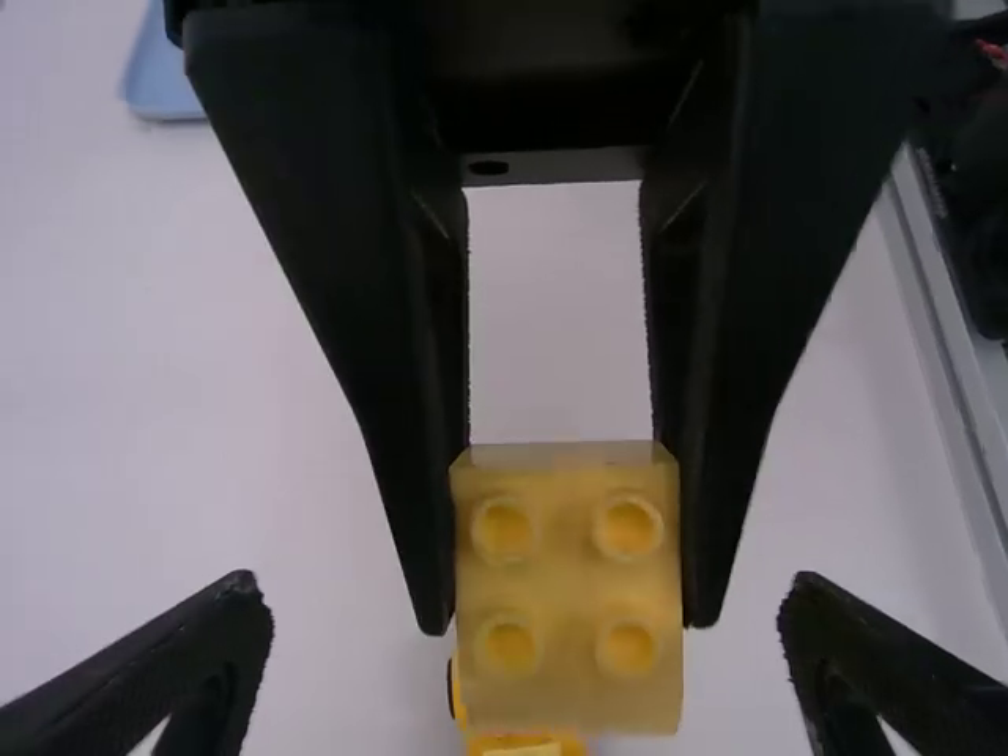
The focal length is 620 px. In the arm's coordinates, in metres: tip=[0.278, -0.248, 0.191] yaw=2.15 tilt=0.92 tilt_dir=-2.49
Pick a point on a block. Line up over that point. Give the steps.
Block: at (567, 589)
Spot straight below the gripper: (520, 607)
Gap right in the picture ≈ 0.007 m
Gap up in the picture ≈ 0.000 m
Picture right, in the arm's axes = (cos(yaw), sin(yaw)) = (cos(2.15), sin(2.15)) = (-0.547, 0.837)
Picture up, in the arm's axes = (-sin(yaw), cos(yaw)) = (-0.837, -0.547)
Move = gap right × picture right + gap up × picture up = 0.007 × (-0.547, 0.837) + 0.000 × (-0.837, -0.547) = (-0.004, 0.006) m
Target = tip + move = (0.278, -0.248) + (-0.004, 0.006) = (0.274, -0.242) m
Distance to move = √((-0.004)² + 0.006²) = 0.007 m
Lined up before moving (within 0.02 m)? 0.007 < 0.02, so yes
